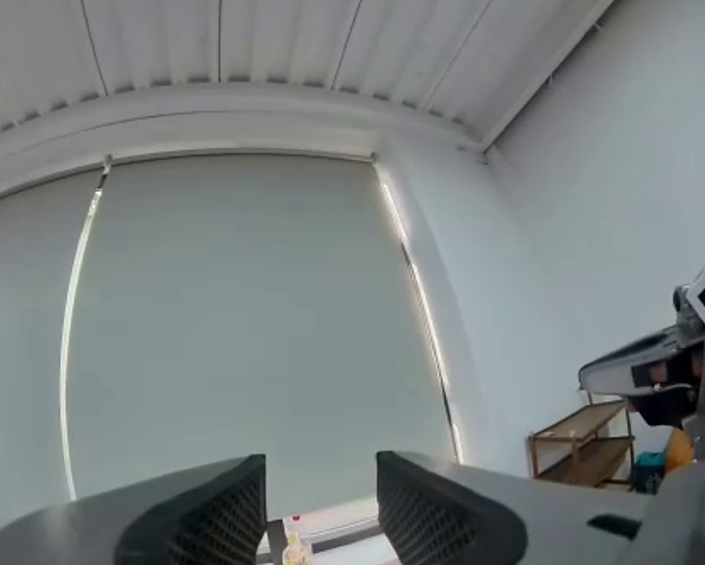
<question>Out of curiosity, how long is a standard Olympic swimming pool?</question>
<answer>An Olympic swimming pool is 50 metres long.</answer>
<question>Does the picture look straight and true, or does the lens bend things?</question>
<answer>The lens visibly bends straight lines, such as the edges of the blinds, into curves.</answer>
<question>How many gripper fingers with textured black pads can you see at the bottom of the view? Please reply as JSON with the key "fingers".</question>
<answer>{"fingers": 2}</answer>
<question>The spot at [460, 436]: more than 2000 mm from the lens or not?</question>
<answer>no</answer>
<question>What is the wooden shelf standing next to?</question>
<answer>A white wall</answer>
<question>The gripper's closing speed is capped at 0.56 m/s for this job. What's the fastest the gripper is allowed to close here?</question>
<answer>0.56 m/s</answer>
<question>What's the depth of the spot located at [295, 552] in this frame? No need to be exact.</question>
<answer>about 573 mm</answer>
